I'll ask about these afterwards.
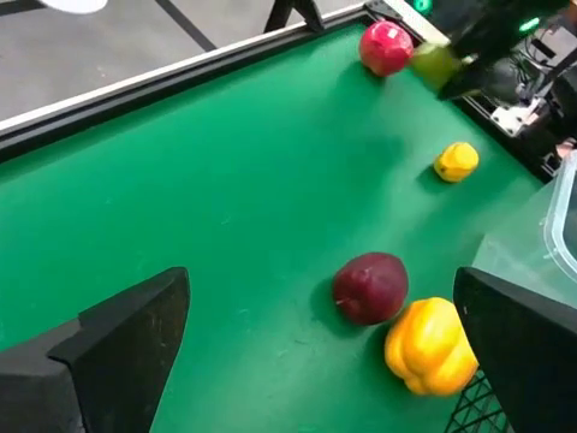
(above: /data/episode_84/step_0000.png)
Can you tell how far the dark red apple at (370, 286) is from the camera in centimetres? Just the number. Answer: 34.5
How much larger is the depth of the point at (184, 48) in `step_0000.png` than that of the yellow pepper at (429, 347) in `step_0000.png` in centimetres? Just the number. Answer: 145.2
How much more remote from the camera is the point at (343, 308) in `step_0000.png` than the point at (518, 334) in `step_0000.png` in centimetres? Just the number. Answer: 28.7
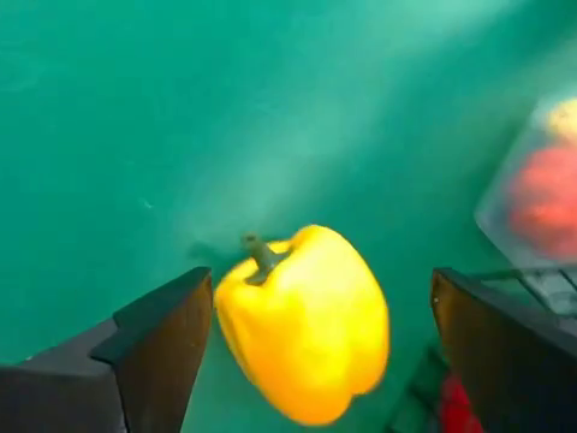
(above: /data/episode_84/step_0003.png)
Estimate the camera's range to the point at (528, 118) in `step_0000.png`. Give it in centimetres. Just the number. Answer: 68.2
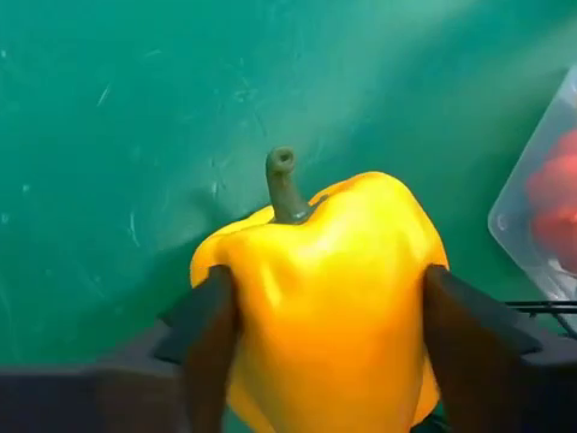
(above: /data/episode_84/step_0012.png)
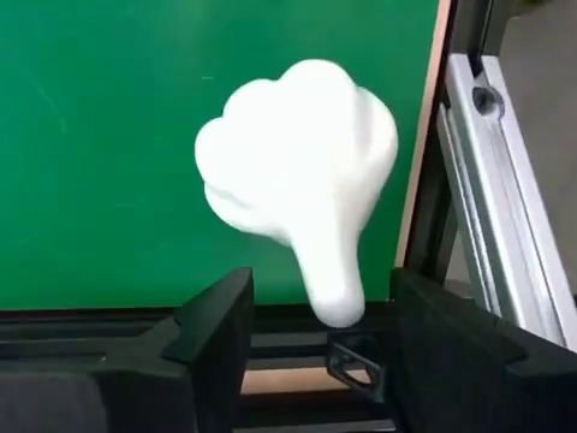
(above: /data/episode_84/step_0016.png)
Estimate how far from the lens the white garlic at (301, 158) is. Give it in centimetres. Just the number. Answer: 11.1
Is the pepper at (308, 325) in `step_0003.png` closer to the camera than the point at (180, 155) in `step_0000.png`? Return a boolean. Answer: true
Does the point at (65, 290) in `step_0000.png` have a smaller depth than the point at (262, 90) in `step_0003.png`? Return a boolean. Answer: false
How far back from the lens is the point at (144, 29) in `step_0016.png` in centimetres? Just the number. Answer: 12.8
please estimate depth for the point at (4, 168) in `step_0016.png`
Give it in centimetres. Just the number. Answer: 14.1
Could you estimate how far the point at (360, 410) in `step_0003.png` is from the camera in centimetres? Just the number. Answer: 23.8
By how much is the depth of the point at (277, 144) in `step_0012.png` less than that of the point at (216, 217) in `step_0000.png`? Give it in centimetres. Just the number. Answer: 26.9
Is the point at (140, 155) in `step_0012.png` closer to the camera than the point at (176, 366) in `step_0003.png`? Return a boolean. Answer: false
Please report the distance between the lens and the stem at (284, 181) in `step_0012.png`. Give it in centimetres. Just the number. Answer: 11.0
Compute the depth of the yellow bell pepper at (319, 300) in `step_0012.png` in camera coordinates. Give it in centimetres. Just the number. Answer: 9.0
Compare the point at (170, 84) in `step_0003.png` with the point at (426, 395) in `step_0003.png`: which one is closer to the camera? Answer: point at (170, 84) in `step_0003.png`
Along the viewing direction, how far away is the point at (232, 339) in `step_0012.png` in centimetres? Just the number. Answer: 9.4
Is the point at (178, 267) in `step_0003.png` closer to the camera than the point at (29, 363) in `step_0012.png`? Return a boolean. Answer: false
